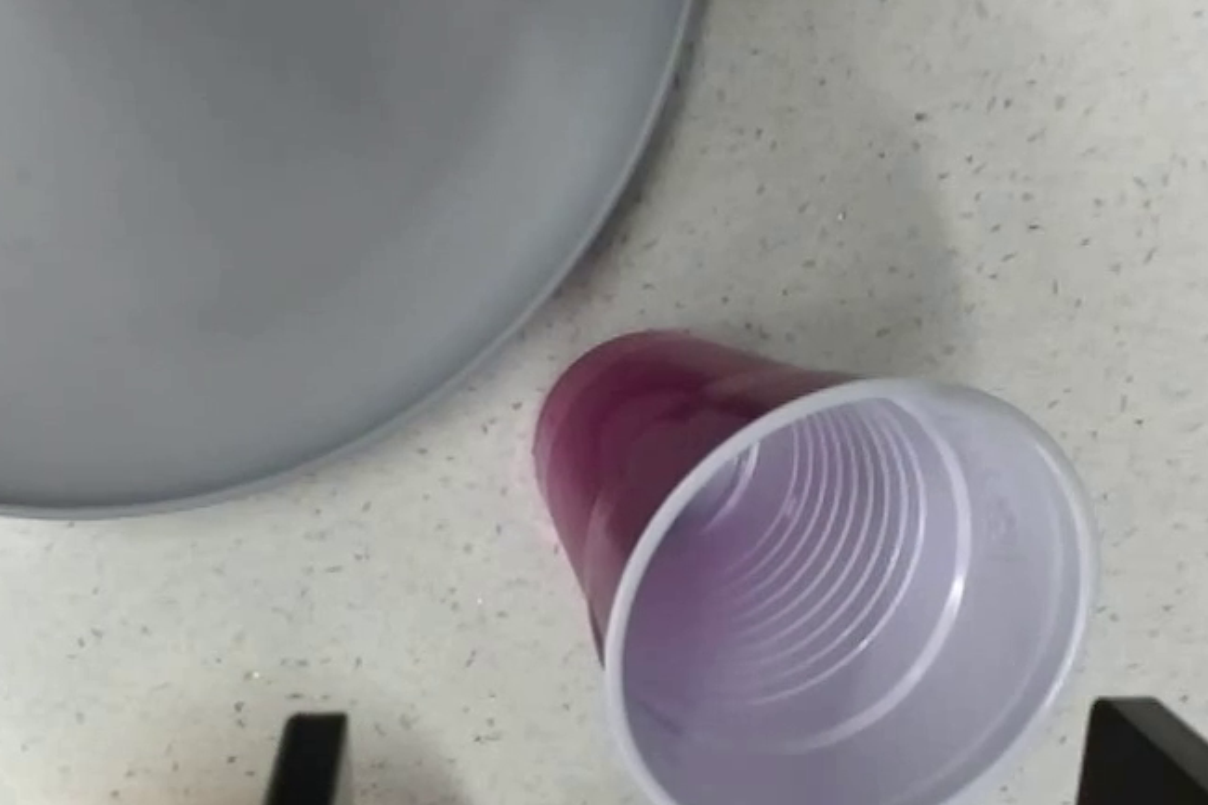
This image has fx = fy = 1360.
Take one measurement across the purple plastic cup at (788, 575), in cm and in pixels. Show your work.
True size ≈ 8.9 cm
Edge pixels: (594, 633), (1081, 490)
Size in pixels = √((1081 − 594)² + (633 − 490)²) = 508 px
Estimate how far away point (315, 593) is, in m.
0.341
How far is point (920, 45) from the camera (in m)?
0.318
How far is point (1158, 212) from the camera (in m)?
0.348
